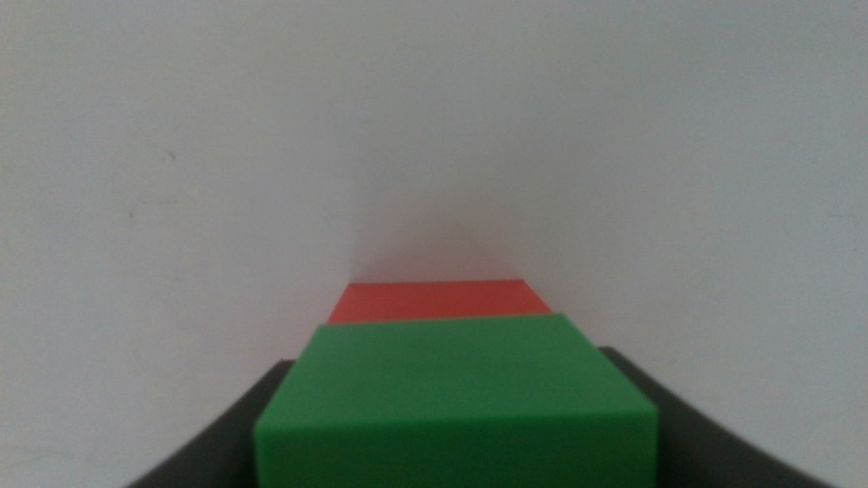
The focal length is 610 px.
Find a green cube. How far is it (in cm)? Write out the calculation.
Pixel: (465, 401)
Endpoints: (271, 401), (648, 401)
Size in the image = 648 - 271 = 377 px
Actual size ~ 5.6 cm
Depth = focal length * actual size / size in the image = 610 * 5.6 / 377 = 9.1 cm
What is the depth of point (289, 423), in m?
0.083
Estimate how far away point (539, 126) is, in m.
0.171
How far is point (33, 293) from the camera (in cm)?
17.3
